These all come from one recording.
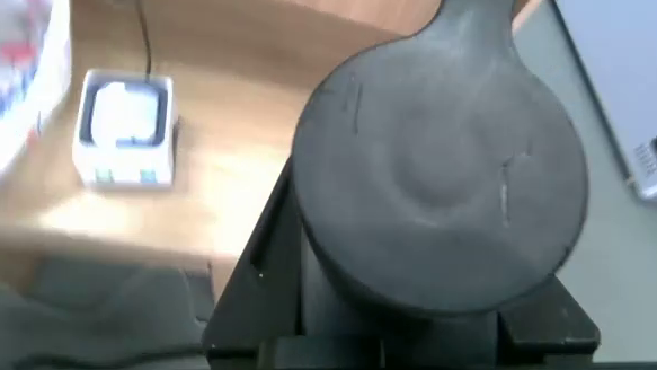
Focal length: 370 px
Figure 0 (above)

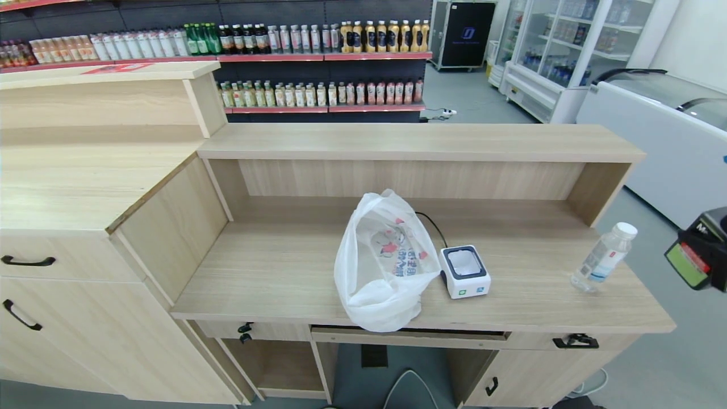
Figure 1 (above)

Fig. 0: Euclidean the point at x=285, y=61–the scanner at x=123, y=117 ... 27cm
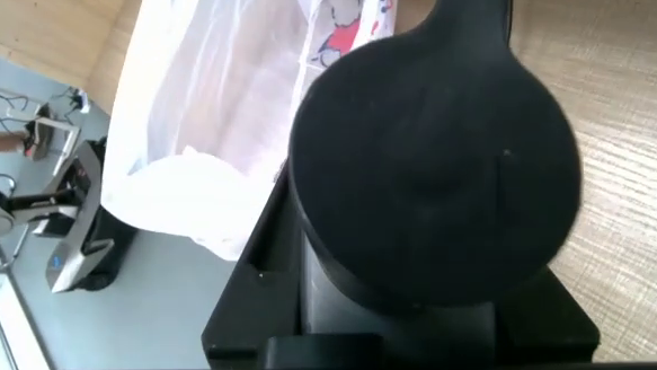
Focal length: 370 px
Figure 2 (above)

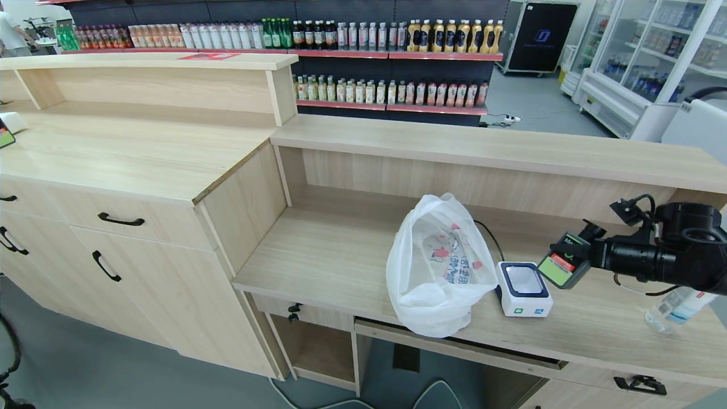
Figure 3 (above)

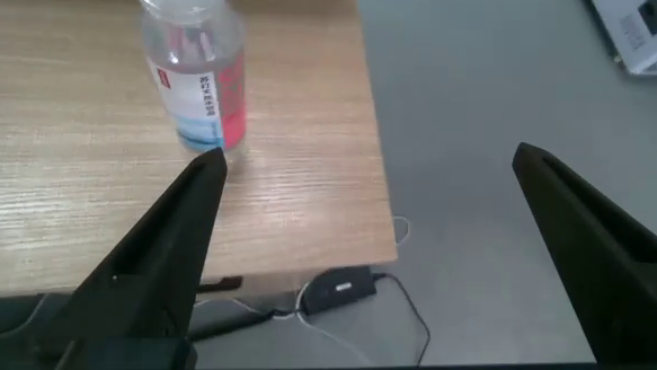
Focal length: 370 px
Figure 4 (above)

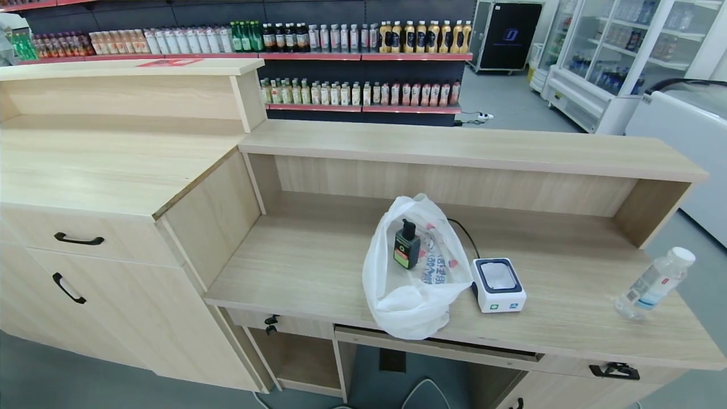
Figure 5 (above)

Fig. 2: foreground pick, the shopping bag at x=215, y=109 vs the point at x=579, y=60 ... the point at x=579, y=60
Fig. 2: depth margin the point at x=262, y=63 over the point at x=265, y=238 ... 32cm
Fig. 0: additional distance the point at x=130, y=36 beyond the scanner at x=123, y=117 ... 13cm
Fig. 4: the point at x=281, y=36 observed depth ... 42cm
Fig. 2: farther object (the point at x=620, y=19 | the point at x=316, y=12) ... the point at x=316, y=12
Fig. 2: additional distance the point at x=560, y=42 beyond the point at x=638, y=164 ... 4cm
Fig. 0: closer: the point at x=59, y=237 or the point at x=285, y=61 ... the point at x=59, y=237
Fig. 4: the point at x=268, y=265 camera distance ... 35cm
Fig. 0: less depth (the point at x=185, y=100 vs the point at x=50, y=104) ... the point at x=50, y=104
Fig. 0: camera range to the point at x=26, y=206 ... 41cm
